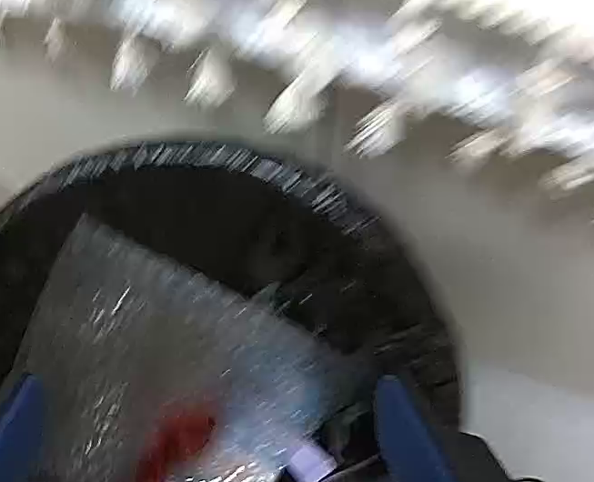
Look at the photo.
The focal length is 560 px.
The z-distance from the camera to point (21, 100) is 346 mm.
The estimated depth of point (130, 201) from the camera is 295 mm.
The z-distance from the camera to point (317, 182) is 268 mm.
